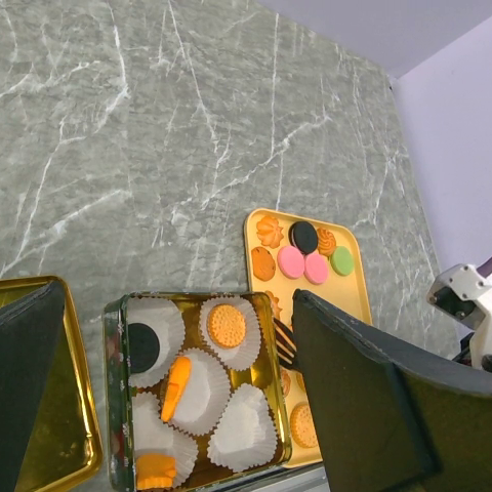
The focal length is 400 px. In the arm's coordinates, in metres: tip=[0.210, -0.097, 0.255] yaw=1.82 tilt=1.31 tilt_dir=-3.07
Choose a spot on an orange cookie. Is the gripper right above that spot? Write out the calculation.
Orange cookie: pixel (262, 261)
Spot straight below the gripper: (31, 355)
Error right in the picture ≈ 0.256 m
Error up in the picture ≈ 0.133 m
Picture right, in the arm's axes = (cos(yaw), sin(yaw)) = (cos(1.82), sin(1.82)) = (-0.247, 0.969)
Picture up, in the arm's axes = (-sin(yaw), cos(yaw)) = (-0.969, -0.247)
Move = error right × picture right + error up × picture up = 0.256 × (-0.247, 0.969) + 0.133 × (-0.969, -0.247) = (-0.192, 0.215) m
Goal = tip + move = (0.210, -0.097) + (-0.192, 0.215) = (0.018, 0.118) m
Distance to move = √((-0.192)² + 0.215²) = 0.288 m
Lined up (within 0.02 m)? 0.288 ≥ 0.02, so no
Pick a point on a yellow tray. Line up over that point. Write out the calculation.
Yellow tray: pixel (65, 451)
Spot straight below the gripper: (31, 355)
Error right in the picture ≈ 0.038 m
Error up in the picture ≈ -0.076 m
Picture right, in the arm's axes = (cos(yaw), sin(yaw)) = (cos(1.82), sin(1.82)) = (-0.247, 0.969)
Picture up, in the arm's axes = (-sin(yaw), cos(yaw)) = (-0.969, -0.247)
Move = error right × picture right + error up × picture up = 0.038 × (-0.247, 0.969) + (-0.076) × (-0.969, -0.247) = (0.064, 0.056) m
Goal = tip + move = (0.210, -0.097) + (0.064, 0.056) = (0.274, -0.041) m
Distance to move = √(0.064² + 0.056²) = 0.085 m
Lined up to begin with (within 0.02 m)? 0.085 ≥ 0.02, so no
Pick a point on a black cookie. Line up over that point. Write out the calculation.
Black cookie: pixel (145, 342)
Spot straight below the gripper: (31, 355)
Error right in the picture ≈ 0.096 m
Error up in the picture ≈ 0.018 m
Picture right, in the arm's axes = (cos(yaw), sin(yaw)) = (cos(1.82), sin(1.82)) = (-0.247, 0.969)
Picture up, in the arm's axes = (-sin(yaw), cos(yaw)) = (-0.969, -0.247)
Move = error right × picture right + error up × picture up = 0.096 × (-0.247, 0.969) + 0.018 × (-0.969, -0.247) = (-0.041, 0.089) m
Goal = tip + move = (0.210, -0.097) + (-0.041, 0.089) = (0.169, -0.008) m
Distance to move = √((-0.041)² + 0.089²) = 0.098 m
Lined up to begin with (within 0.02 m)? 0.098 ≥ 0.02, so no
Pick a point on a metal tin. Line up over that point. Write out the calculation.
Metal tin: pixel (208, 476)
Spot straight below the gripper: (31, 355)
Error right in the picture ≈ 0.161 m
Error up in the picture ≈ -0.098 m
Picture right, in the arm's axes = (cos(yaw), sin(yaw)) = (cos(1.82), sin(1.82)) = (-0.247, 0.969)
Picture up, in the arm's axes = (-sin(yaw), cos(yaw)) = (-0.969, -0.247)
Move = error right × picture right + error up × picture up = 0.161 × (-0.247, 0.969) + (-0.098) × (-0.969, -0.247) = (0.055, 0.180) m
Goal = tip + move = (0.210, -0.097) + (0.055, 0.180) = (0.265, 0.083) m
Distance to move = √(0.055² + 0.180²) = 0.188 m
Lined up to begin with (within 0.02 m)? 0.188 ≥ 0.02, so no
